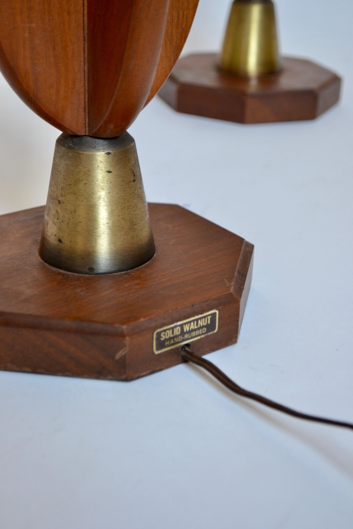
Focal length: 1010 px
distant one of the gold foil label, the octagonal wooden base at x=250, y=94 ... The octagonal wooden base.
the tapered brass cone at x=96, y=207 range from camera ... 565 mm.
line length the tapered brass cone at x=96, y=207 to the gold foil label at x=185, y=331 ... 86 mm.
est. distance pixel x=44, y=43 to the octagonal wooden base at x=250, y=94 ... 463 mm.
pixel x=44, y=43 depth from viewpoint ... 526 mm.
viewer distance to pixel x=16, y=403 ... 533 mm.
